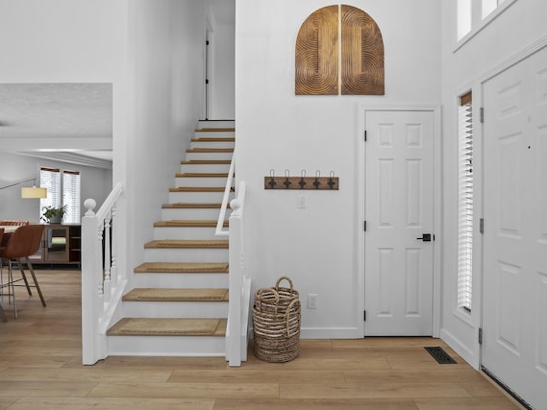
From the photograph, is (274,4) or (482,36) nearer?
(482,36)

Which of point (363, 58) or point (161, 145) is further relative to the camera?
point (161, 145)

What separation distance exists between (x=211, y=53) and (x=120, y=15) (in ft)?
13.3

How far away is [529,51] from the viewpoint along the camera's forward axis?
2179 millimetres

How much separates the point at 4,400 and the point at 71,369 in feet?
1.49

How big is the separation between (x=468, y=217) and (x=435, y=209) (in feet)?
1.17

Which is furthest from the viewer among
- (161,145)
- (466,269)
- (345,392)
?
(161,145)

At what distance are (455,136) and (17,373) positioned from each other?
3609mm

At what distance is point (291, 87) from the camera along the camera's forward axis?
3.39 meters

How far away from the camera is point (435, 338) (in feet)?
10.9

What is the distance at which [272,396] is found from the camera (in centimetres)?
240

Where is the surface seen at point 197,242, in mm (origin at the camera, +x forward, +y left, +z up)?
(3644, 696, -344)

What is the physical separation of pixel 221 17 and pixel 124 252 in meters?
5.34

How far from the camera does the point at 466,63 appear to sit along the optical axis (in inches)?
115

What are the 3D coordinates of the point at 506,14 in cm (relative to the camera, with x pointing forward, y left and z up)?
(242, -144, 118)

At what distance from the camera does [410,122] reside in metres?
3.32

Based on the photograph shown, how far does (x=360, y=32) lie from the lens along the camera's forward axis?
3.37 metres

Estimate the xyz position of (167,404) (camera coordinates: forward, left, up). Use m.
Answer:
(2.31, 0.61, -1.16)

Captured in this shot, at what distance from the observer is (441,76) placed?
3345mm

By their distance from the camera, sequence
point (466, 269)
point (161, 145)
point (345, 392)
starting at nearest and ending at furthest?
point (345, 392) < point (466, 269) < point (161, 145)

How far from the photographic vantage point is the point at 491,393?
2398 millimetres

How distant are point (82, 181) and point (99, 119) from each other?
546 cm

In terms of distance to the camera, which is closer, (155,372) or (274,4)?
(155,372)
